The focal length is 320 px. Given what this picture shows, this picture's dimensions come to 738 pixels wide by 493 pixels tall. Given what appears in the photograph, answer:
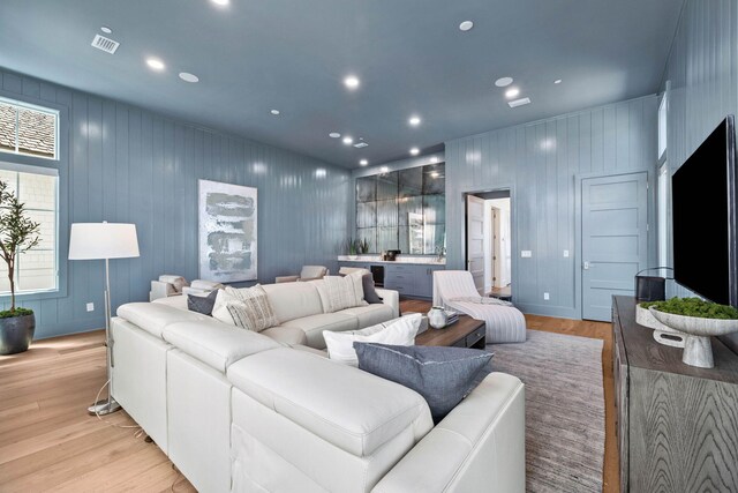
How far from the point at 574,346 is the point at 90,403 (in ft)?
15.1

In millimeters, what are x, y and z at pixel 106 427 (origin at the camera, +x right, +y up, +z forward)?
(-1714, -1183, 2096)

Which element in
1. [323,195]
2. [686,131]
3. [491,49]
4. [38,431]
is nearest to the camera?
[38,431]

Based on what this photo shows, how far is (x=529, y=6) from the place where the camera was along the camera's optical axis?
2736mm

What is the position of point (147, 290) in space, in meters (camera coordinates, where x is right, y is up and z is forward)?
(-3.35, -0.66, 4.84)

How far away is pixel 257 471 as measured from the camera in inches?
40.6

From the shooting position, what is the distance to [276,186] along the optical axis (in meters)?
6.63

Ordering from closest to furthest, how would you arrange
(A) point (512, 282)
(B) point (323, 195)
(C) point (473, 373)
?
(C) point (473, 373)
(A) point (512, 282)
(B) point (323, 195)

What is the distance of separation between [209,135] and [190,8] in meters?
3.13

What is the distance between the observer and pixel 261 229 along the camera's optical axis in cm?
634

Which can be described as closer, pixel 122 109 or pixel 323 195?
pixel 122 109

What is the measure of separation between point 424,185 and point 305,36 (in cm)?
462

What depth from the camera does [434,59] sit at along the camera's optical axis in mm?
3527

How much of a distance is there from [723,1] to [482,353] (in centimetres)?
250

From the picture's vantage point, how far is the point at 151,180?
4.88 metres

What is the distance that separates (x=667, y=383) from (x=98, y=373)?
13.4 feet

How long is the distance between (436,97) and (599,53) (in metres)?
1.83

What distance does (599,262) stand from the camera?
15.8ft

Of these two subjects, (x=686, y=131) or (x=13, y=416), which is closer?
(x=13, y=416)

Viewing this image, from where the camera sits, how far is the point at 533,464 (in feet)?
5.64

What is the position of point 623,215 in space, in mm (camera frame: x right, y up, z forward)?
(3682, 451, 4645)

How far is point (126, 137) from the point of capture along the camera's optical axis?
4637 mm

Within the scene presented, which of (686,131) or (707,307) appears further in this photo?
(686,131)
